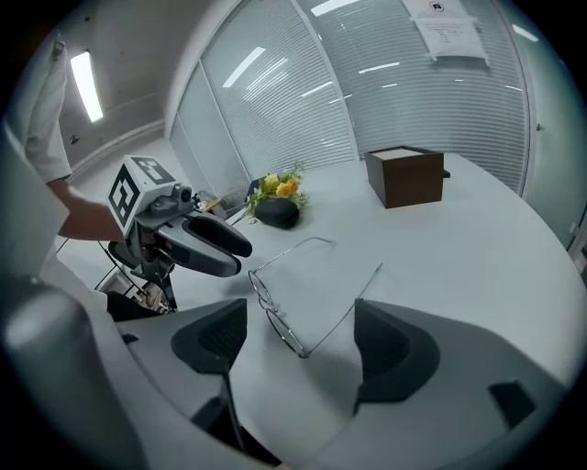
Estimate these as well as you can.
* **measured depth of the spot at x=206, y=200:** 254.5 centimetres
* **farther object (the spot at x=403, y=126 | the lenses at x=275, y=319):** The spot at x=403, y=126
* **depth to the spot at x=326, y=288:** 16.5 centimetres
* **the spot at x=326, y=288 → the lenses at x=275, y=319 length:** 7.4 centimetres
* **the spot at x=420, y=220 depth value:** 19.0 centimetres
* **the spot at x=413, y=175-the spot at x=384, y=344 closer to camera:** The spot at x=384, y=344
